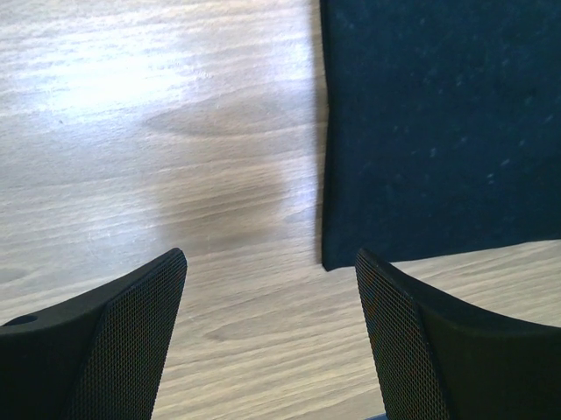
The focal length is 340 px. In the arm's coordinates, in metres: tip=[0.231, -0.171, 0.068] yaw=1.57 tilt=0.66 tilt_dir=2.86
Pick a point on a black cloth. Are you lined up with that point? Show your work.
Black cloth: at (443, 159)
Spot straight below the gripper: (251, 216)
Gap right in the image ≈ 0.121 m
Gap up in the image ≈ 0.032 m
Image right, in the arm's axes = (cos(yaw), sin(yaw)) = (cos(1.57), sin(1.57)) = (0.001, 1.000)
Image up, in the arm's axes = (-sin(yaw), cos(yaw)) = (-1.000, 0.001)
Move = gap right * image right + gap up * image up = 0.121 * (0.001, 1.000) + 0.032 * (-1.000, 0.001) = (-0.032, 0.121) m
Goal = tip + move = (0.231, -0.171) + (-0.032, 0.121) = (0.199, -0.050) m
Length of the move = sqrt((-0.032)^2 + 0.121^2) = 0.125 m
Lined up (within 0.02 m)? 0.125 >= 0.02, so no
